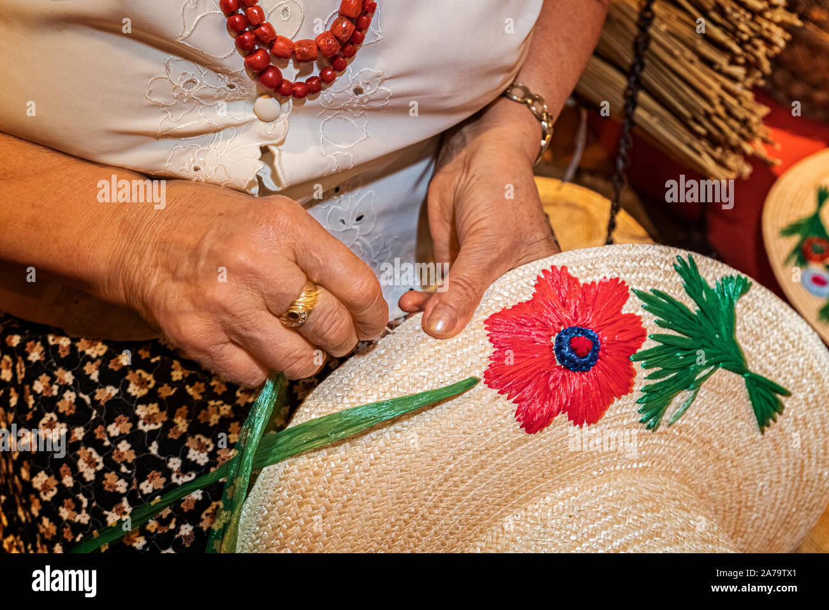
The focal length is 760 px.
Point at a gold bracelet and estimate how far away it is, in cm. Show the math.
Position in the image: (536, 111)
Endpoints: (516, 80), (549, 145)
Size in pixels = √((549 - 516)² + (145 - 80)²) = 73 px
Physical size ≈ 4.2 cm
Distance from the camera = focal length × physical size / size in pixels = 760 × 4.2 / 73 = 43.7 cm
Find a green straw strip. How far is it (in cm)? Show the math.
Position in the image: (286, 450)
Endpoints: (74, 549), (475, 377)
Size in pixels = √((475 - 74)² + (549 - 377)²) = 436 px
Physical size ≈ 18.5 cm
Distance from the camera = focal length × physical size / size in pixels = 760 × 18.5 / 436 = 32.2 cm
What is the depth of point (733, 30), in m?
0.61
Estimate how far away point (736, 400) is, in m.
0.37
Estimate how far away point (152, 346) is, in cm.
40.0
